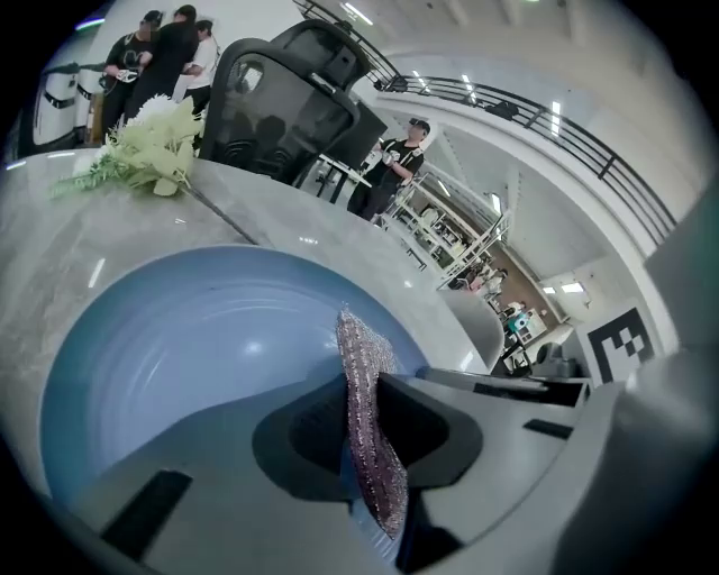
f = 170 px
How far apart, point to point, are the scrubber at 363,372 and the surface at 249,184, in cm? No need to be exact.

33 centimetres

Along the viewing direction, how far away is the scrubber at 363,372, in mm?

94 millimetres

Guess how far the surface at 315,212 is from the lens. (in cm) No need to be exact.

31 centimetres

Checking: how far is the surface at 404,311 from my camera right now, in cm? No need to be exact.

26 centimetres

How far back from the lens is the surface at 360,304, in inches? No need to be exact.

6 inches

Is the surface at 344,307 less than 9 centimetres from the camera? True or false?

false

